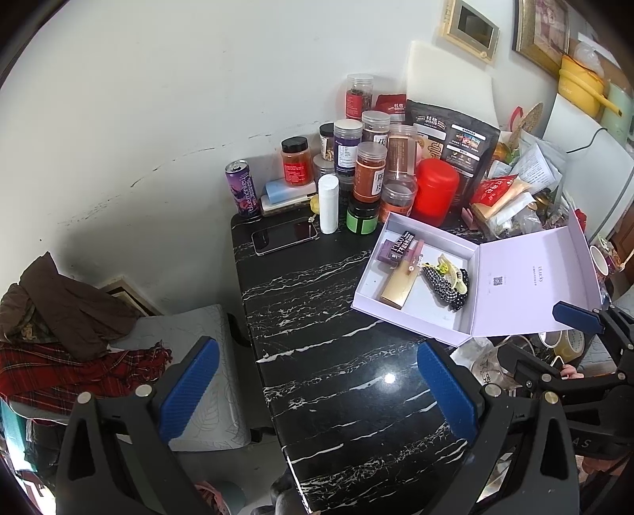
From where this photo was taken, how far away is the lilac box at pixel x=420, y=285? Give it in meters.
Answer:
0.460 meters
From the viewpoint of this shot, is the point at x=363, y=384 under 0.2 meters away?
Answer:
No
Find the distance between the black marble table at pixel x=317, y=317 and the lilac box at pixel x=420, y=285. Give it in meters.
Answer:
0.217 meters
distance from camera to the point at x=164, y=86? Give it in meters.
Answer:
0.311 meters
Which one is farther, camera-wise: the point at x=157, y=306 or the black marble table at pixel x=317, y=317?
Answer:
The point at x=157, y=306
How far does the camera sit from the point at x=263, y=357? Give it in meters.
Answer:
0.399 meters
Please report the distance between the lens and the point at x=353, y=327. Give it in meters.
Answer:
0.424 meters
What is the depth value of the point at x=276, y=419? Give it in meters.
Answer:
0.337 meters
